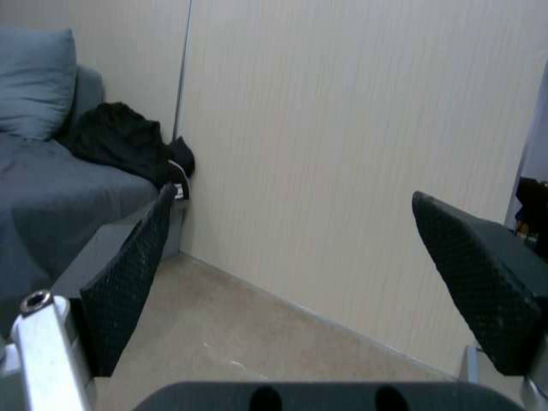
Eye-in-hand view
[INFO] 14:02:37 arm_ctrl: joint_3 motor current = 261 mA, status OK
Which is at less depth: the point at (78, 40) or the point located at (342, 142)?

The point located at (342, 142).

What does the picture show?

An open gripper with two dark textured fingers faces a pale panelled wall, with a grey sofa, a cushion and a crumpled black cloth on the left.

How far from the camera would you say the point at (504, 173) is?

Approximately 90.0cm.

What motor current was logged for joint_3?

261 mA

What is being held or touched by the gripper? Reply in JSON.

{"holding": null, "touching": null}

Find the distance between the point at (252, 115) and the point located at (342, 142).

Approximately 37.0cm.

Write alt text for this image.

Wrist-camera view of a room with a pale wall, a bare beige floor and part of a grey sofa.

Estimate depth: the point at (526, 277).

Approximately 7.6cm.

